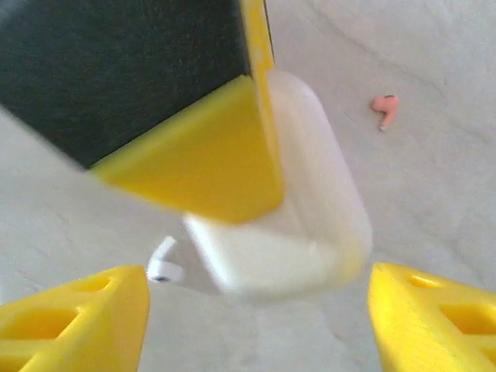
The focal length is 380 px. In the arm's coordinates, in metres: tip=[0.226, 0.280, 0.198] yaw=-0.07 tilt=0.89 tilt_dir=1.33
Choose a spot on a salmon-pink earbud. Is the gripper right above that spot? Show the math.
Salmon-pink earbud: at (387, 104)
Spot straight below the gripper: (258, 285)
Error right in the picture ≈ 0.152 m
Error up in the picture ≈ 0.158 m
Picture right, in the arm's axes = (cos(yaw), sin(yaw)) = (cos(-0.07), sin(-0.07)) = (0.998, -0.070)
Picture up, in the arm's axes = (-sin(yaw), cos(yaw)) = (0.070, 0.998)
Move = error right × picture right + error up × picture up = 0.152 × (0.998, -0.070) + 0.158 × (0.070, 0.998) = (0.163, 0.147) m
Target = tip + move = (0.226, 0.280) + (0.163, 0.147) = (0.389, 0.427) m
Length of the move = √(0.163² + 0.147²) = 0.219 m
Lined up (within 0.02 m)? 0.219 ≥ 0.02, so no
